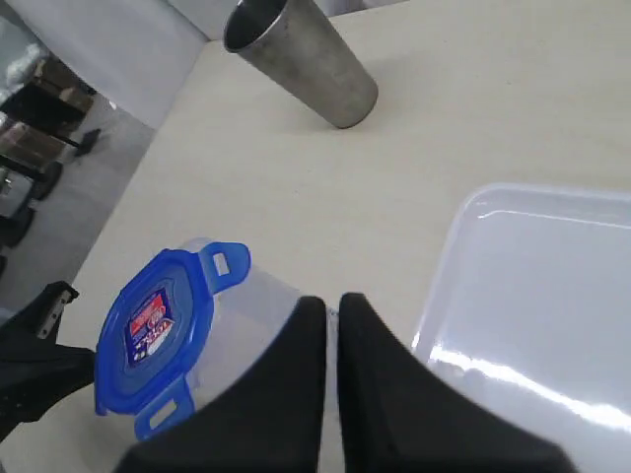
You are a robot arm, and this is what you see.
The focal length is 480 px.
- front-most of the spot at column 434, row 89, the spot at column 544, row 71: the spot at column 544, row 71
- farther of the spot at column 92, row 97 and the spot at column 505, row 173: the spot at column 92, row 97
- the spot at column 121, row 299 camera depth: 293 mm
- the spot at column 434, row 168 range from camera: 420 mm
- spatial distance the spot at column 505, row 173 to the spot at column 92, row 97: 3936 mm
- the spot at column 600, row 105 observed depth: 351 mm
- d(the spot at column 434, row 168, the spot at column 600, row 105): 128 mm
